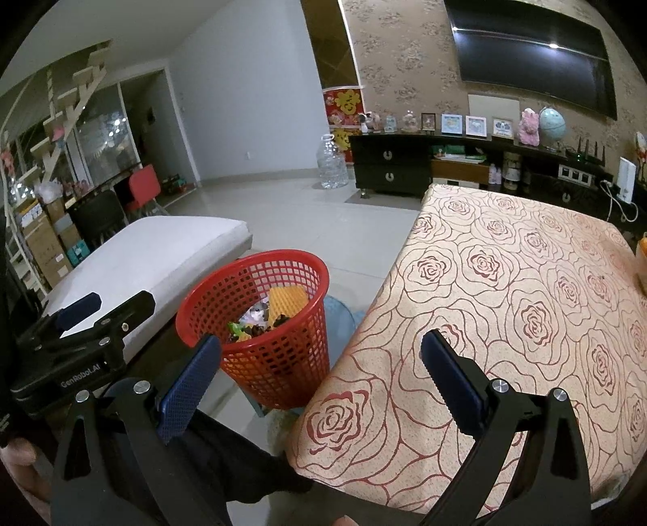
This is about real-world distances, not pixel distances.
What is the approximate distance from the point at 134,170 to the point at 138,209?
31.77 inches

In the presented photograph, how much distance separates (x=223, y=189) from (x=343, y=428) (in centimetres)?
301.9

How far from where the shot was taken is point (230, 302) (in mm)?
390

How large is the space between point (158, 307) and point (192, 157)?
3.50 metres

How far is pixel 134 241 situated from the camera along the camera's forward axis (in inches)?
26.49

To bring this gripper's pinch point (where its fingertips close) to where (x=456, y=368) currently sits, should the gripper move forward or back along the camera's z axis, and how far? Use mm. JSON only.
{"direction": "back", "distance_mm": 52}

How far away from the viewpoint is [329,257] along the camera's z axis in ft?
3.84

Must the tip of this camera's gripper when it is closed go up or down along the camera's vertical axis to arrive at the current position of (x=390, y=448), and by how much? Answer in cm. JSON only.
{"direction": "down", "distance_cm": 13.1}

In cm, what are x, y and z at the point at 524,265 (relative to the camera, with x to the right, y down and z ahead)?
(34.8, -0.2, 32.3)

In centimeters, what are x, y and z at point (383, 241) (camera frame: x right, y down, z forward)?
(30.2, -12.0, 118.6)

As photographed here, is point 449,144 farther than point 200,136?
No

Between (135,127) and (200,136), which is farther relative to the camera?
(135,127)

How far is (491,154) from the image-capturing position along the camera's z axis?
3.655 feet

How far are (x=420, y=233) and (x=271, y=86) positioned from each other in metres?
2.24

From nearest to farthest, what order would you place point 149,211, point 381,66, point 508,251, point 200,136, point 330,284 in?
point 508,251, point 330,284, point 381,66, point 149,211, point 200,136

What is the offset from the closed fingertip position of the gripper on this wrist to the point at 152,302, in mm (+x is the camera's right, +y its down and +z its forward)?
(-121, -11, 17)

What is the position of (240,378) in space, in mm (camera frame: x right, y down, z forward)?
(-98, 135, 271)

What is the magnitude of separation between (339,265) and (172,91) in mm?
3606

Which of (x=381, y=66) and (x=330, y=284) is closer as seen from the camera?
(x=330, y=284)

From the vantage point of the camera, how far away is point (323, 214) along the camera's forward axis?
1560 millimetres

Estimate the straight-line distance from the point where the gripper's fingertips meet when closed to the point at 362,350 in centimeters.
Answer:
16.9

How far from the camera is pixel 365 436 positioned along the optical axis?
195 mm

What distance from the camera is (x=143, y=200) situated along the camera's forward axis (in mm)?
1821

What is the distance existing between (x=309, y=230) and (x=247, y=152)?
1.70 metres

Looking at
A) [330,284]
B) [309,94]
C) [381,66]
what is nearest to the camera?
[330,284]

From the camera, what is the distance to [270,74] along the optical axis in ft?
5.81

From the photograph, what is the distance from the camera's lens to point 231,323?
38.0cm
